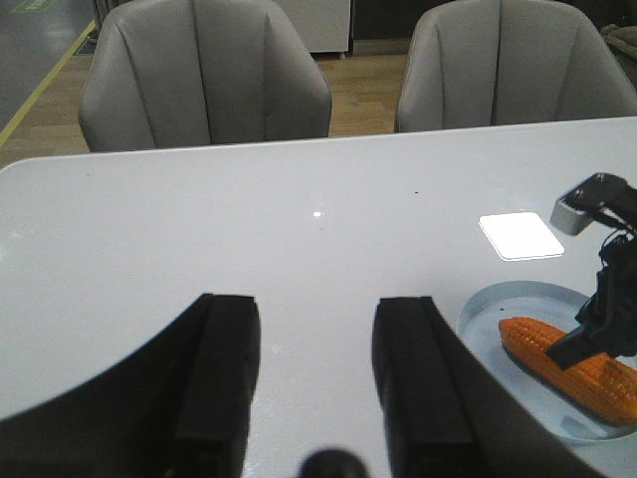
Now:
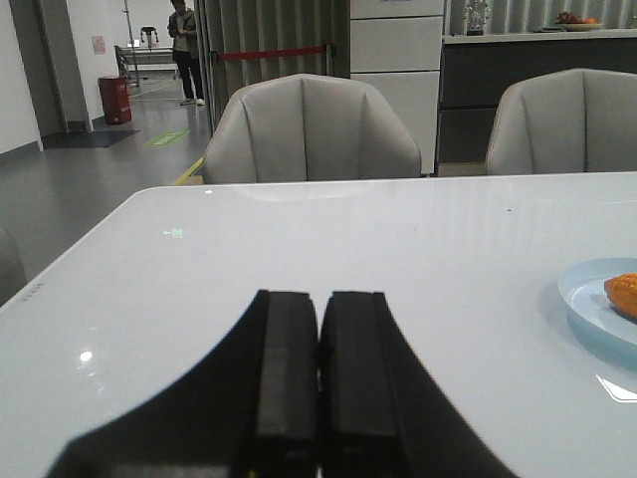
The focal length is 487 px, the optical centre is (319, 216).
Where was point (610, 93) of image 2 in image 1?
[526, 23]
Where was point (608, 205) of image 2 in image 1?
[511, 181]
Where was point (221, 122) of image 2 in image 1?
[96, 54]
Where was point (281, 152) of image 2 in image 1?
[174, 89]
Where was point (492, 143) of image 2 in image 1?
[404, 85]
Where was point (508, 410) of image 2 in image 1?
out of view
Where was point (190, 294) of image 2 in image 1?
[78, 358]
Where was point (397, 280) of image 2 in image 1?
[304, 317]
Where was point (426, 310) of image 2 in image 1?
[332, 364]
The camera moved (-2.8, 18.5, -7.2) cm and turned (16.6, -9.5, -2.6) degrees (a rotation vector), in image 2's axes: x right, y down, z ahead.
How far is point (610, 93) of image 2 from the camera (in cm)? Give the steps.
Same point in image 1: (526, 23)
Lens distortion: small
Corrected for the turn = (526, 23) rotated by (-16.6, 9.5, 2.6) degrees = (617, 175)
Shift in y = 175 - 93 = 82 px
Pixels from centre = 175 - 216 = -41 px
Depth = (focal length * move down - pixels from centre * move ahead) / shift = (487 * 18.5 - (-41) * (-7.2)) / 82 = (9009.5 - 295.2) / 82 = 8714.3 / 82 = 106.3 cm
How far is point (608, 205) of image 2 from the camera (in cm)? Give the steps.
Same point in image 1: (511, 181)
Lens distortion: small
Corrected for the turn = (511, 181) rotated by (-16.6, 9.5, 2.6) degrees = (617, 339)
Shift in y = 339 - 205 = 134 px
Pixels from centre = 339 - 216 = 123 px
Depth = (focal length * move down - pixels from centre * move ahead) / shift = (487 * 18.5 - 123 * (-7.2)) / 134 = (9009.5 - (-885.6)) / 134 = 9895.1 / 134 = 73.8 cm
